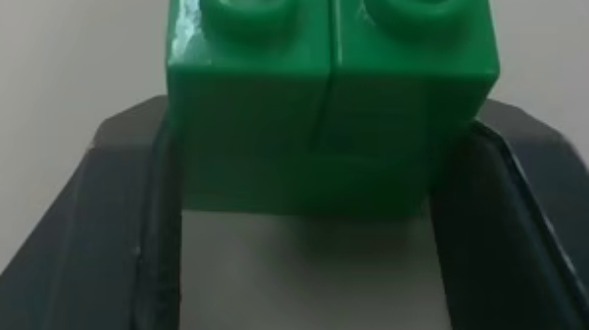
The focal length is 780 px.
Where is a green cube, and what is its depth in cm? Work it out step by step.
Position in the image: (319, 30)
Edge pixels: (168, 19), (491, 19)
Size in the image = 491 - 168 = 323 px
Real size ≈ 3.3 cm
Distance = focal length · real size / size in the image = 780 · 3.3 / 323 = 8.0 cm
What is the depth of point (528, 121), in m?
0.085
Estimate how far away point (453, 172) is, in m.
0.089
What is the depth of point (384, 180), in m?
0.093
